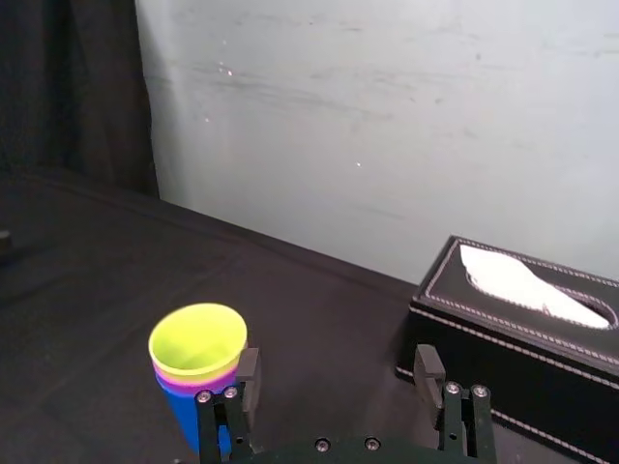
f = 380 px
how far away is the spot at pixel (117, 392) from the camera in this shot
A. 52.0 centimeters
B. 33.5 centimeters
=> B. 33.5 centimeters
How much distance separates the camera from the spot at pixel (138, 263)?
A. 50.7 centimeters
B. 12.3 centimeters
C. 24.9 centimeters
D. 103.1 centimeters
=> A. 50.7 centimeters
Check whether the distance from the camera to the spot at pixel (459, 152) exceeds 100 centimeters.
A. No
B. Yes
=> A. No
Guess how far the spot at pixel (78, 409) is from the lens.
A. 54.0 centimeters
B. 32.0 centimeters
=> B. 32.0 centimeters
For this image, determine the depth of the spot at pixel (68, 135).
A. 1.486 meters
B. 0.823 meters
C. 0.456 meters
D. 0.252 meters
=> B. 0.823 meters
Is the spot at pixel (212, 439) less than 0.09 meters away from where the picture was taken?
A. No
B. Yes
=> A. No
